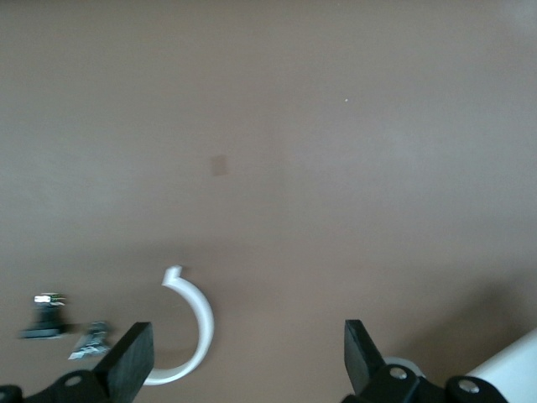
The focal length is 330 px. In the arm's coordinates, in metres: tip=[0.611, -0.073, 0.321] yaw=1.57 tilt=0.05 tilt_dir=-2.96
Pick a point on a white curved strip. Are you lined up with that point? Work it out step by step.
White curved strip: at (159, 377)
Spot straight below the gripper: (266, 238)
Offset right in the image ≈ -0.165 m
Offset up in the image ≈ -0.203 m
Image right, in the arm's axes = (cos(yaw), sin(yaw)) = (cos(1.57), sin(1.57)) = (0.001, 1.000)
Image up, in the arm's axes = (-sin(yaw), cos(yaw)) = (-1.000, 0.001)
Move = offset right × image right + offset up × image up = -0.165 × (0.001, 1.000) + (-0.203) × (-1.000, 0.001) = (0.203, -0.165) m
Target = tip + move = (0.611, -0.073) + (0.203, -0.165) = (0.814, -0.238) m
Length of the move = √(0.203² + (-0.165)²) = 0.262 m
Lined up (within 0.02 m)? 0.262 ≥ 0.02, so no
